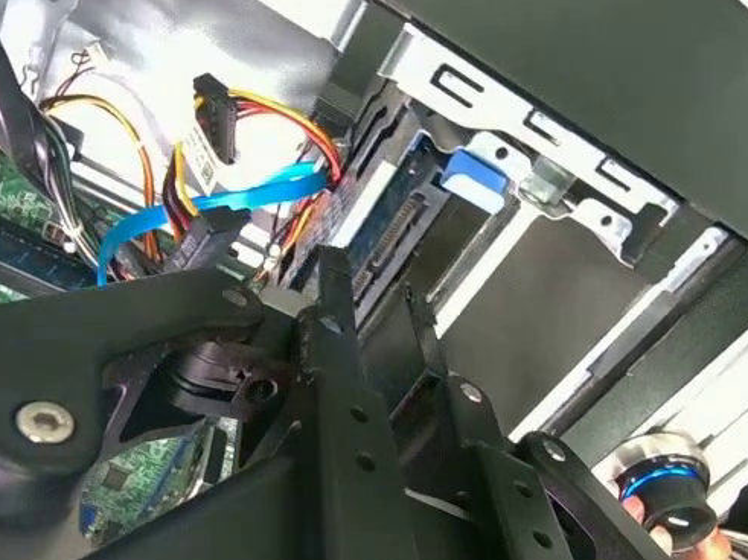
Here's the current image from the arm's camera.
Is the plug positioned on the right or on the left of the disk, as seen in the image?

left

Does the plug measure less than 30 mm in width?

yes

